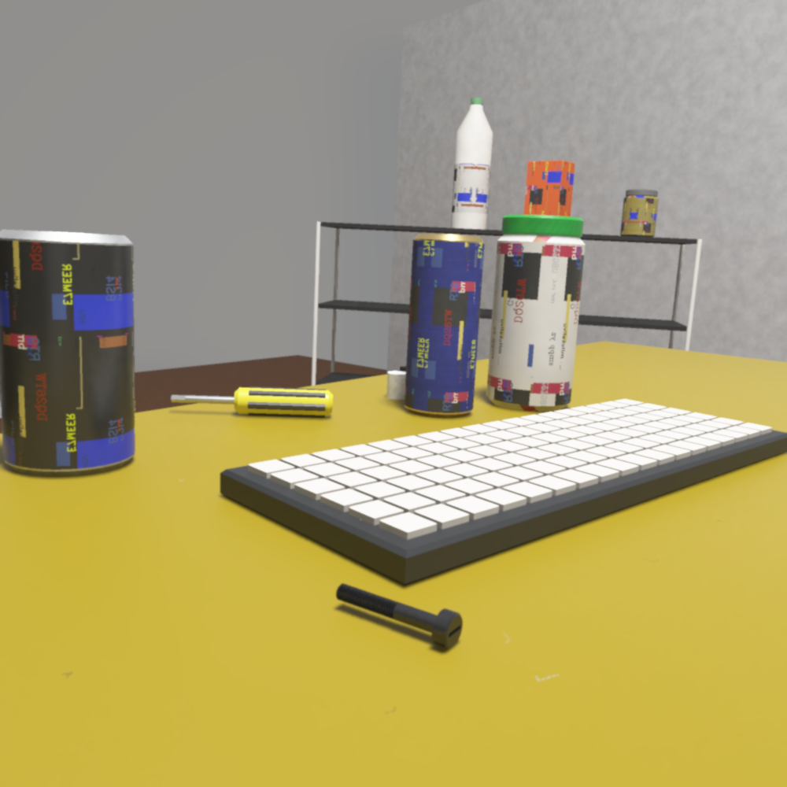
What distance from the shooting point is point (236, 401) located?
55.2cm

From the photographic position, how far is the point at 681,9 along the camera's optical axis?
3804 millimetres

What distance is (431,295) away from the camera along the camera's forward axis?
56.5 cm

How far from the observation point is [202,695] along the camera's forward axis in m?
0.21

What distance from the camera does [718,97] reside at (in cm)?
367.5

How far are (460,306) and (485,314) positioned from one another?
4.392 feet

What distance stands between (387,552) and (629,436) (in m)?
0.24

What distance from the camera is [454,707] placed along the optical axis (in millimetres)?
214

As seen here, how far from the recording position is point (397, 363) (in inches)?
233.12

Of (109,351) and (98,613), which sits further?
(109,351)

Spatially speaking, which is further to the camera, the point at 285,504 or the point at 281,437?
the point at 281,437

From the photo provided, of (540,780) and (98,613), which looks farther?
(98,613)

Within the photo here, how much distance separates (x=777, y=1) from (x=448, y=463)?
3.86 m

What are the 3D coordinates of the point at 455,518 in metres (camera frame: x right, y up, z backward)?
(0.025, -0.050, -0.316)

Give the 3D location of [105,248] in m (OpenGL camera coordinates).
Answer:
(-0.142, 0.072, -0.387)

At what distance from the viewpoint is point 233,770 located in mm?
185

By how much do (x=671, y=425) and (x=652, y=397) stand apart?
0.21m
